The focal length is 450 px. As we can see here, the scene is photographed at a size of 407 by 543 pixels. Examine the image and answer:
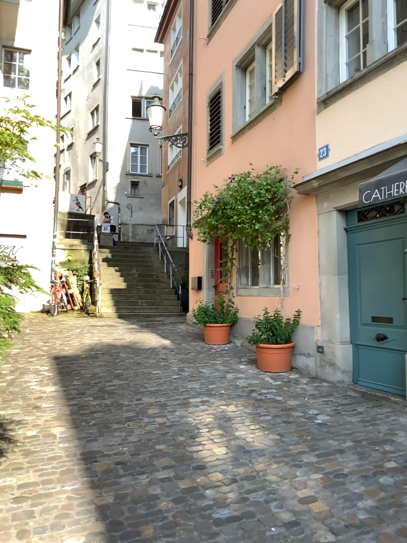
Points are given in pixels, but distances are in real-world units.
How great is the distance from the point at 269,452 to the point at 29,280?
221 centimetres

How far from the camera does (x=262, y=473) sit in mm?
2959

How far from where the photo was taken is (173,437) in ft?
11.7

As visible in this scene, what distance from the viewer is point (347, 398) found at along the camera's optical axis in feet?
15.0

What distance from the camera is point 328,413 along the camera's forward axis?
4098mm

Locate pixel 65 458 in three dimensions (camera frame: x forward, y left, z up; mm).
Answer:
(3172, 977, -1325)

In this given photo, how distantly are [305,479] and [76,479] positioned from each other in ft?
4.79

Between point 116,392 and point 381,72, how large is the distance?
430cm

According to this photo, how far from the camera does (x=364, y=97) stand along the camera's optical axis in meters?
4.81

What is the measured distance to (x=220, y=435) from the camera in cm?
360

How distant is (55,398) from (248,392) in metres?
1.97

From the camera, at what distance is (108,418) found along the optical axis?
398 cm

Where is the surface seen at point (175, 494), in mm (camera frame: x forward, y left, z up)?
(2697, 170, -1342)

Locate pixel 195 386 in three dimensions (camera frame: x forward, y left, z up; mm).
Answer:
(4977, 103, -1282)

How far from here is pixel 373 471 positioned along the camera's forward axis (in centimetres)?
297

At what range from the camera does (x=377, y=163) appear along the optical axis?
15.0 feet
